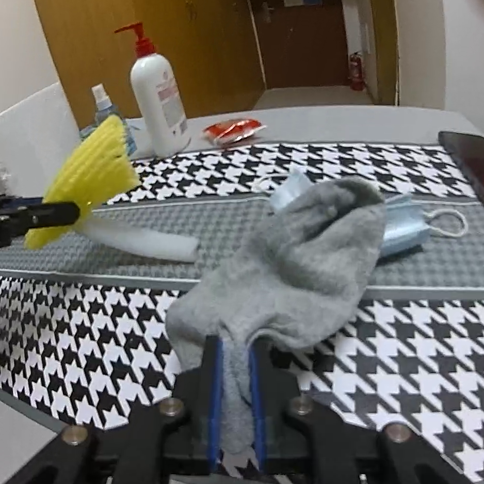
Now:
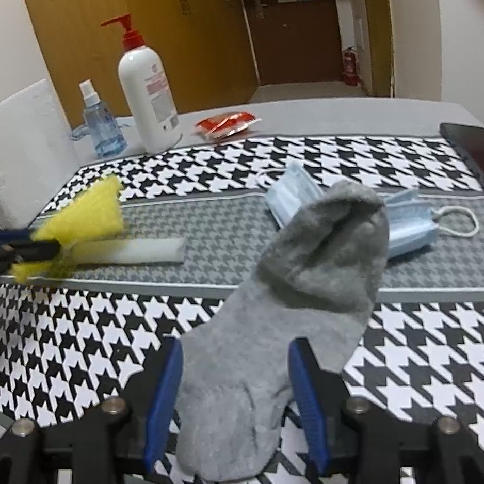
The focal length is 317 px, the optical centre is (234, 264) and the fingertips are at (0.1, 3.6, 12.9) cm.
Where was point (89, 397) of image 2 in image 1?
[103, 382]
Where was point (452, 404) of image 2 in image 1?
[438, 392]
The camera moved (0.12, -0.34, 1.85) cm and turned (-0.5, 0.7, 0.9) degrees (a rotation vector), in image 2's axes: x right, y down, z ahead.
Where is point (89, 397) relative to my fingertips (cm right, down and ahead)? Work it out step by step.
Match in image 1: (103, 382)
Lens distortion: too large to triangulate
Estimated depth ~ 16.1 cm
Right of the camera ~ -8.6 cm
Down from the camera ~ 7.9 cm
Offset = (right, down, depth) - fingertips = (-8.6, 7.9, 16.1) - (0.1, 3.6, 12.9) = (-8.7, 4.3, 3.2) cm
Would closing now pinch that exact spot? no
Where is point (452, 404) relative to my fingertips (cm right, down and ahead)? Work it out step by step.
Match in image 1: (438, 392)
Lens distortion: too large to triangulate
Estimated depth ~ 11.6 cm
Right of the camera ~ 10.7 cm
Down from the camera ~ 6.9 cm
Offset = (right, down, depth) - fingertips = (10.7, 6.9, 11.6) - (0.1, 3.6, 12.9) = (10.6, 3.3, -1.3) cm
Would closing now pinch that exact spot? no
